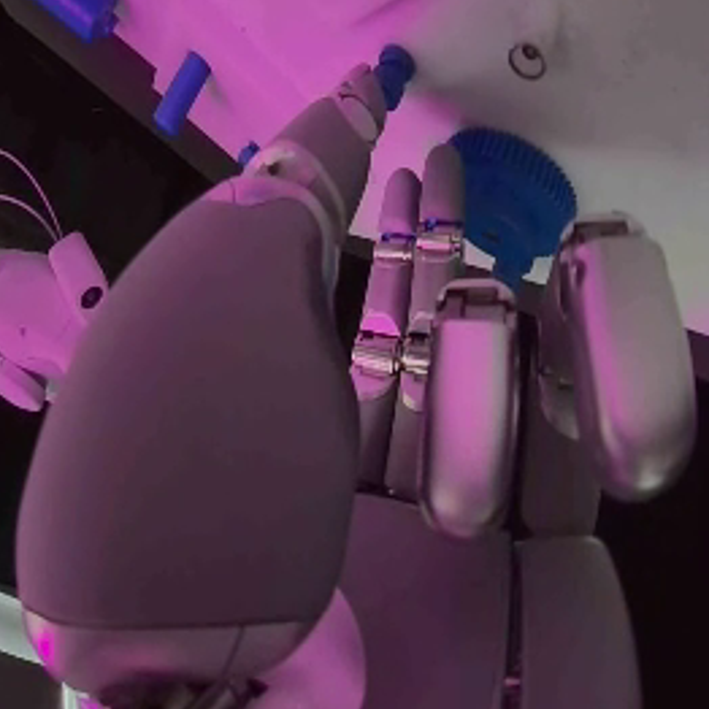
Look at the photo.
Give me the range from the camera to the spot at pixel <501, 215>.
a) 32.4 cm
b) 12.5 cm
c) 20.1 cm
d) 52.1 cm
b) 12.5 cm
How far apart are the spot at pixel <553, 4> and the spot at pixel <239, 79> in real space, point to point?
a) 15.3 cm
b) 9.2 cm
a) 15.3 cm
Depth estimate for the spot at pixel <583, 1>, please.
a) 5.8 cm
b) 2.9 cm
a) 5.8 cm
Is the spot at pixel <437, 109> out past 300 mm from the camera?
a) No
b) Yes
a) No
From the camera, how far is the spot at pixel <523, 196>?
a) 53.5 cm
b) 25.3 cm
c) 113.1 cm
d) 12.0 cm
d) 12.0 cm
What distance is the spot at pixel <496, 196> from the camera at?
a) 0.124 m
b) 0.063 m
a) 0.124 m
